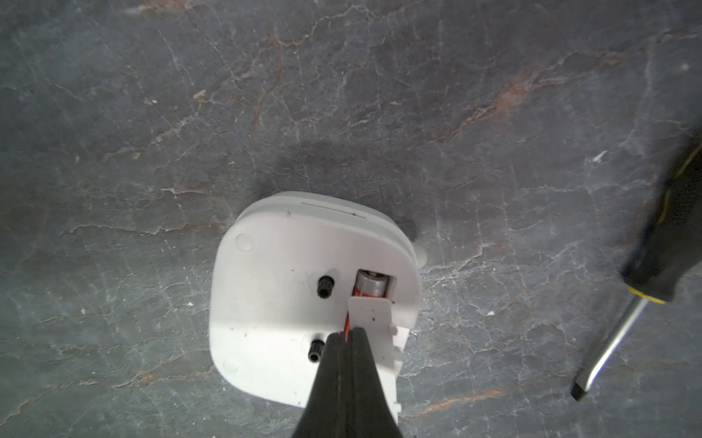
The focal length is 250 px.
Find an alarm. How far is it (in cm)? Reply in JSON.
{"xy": [274, 304], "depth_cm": 10.2}
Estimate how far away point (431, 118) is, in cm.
12.1
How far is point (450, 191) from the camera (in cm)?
12.9
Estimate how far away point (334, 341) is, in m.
0.086
